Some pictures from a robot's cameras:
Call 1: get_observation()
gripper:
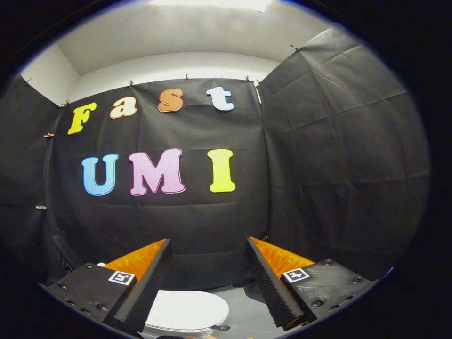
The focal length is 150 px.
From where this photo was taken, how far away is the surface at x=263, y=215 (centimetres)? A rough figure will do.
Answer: 97
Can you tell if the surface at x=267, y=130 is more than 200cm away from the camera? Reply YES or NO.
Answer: NO.
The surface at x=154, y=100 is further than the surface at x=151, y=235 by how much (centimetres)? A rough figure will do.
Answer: 23
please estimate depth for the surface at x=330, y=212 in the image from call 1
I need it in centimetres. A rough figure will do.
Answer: 58
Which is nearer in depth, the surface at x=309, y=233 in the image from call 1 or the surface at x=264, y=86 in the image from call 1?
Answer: surface at x=309, y=233 in the image from call 1
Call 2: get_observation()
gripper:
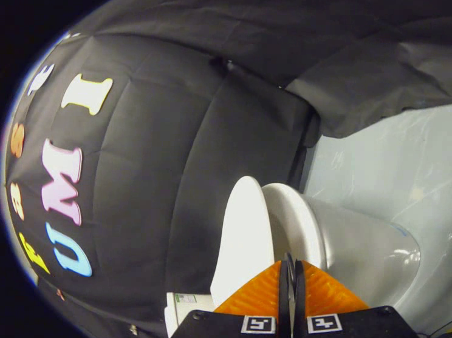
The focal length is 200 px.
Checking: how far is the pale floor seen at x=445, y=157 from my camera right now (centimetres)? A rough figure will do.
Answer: 23
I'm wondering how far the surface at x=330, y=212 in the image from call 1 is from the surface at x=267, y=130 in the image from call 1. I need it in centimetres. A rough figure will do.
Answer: 75
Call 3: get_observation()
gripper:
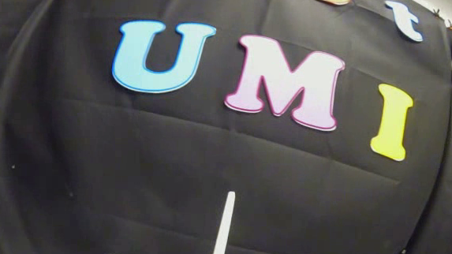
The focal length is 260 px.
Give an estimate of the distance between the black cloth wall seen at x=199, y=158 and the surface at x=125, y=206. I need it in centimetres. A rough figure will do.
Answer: 31
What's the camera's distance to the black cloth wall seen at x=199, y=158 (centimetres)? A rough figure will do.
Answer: 80
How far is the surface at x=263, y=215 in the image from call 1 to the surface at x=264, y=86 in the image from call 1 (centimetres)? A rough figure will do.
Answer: 112
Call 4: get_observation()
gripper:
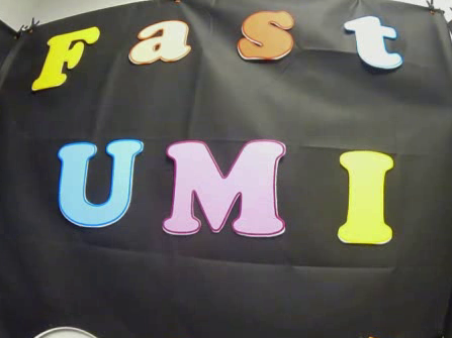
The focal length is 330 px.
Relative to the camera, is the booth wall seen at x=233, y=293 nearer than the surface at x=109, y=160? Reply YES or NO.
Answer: YES.
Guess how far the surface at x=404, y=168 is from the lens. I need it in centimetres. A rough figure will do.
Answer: 88
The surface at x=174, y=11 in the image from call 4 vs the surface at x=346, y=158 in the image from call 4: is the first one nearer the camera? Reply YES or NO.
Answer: NO.
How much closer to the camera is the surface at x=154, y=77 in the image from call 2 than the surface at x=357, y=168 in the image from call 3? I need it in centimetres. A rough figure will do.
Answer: 12
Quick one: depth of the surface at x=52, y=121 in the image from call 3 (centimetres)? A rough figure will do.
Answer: 84
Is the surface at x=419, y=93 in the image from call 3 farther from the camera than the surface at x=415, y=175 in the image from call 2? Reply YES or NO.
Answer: YES.
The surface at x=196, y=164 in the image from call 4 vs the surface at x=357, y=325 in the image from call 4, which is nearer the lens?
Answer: surface at x=357, y=325 in the image from call 4
